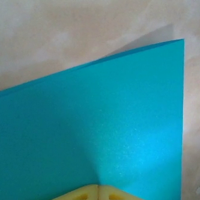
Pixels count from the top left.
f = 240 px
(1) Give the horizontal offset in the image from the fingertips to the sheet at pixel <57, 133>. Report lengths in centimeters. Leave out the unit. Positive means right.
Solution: -1.3
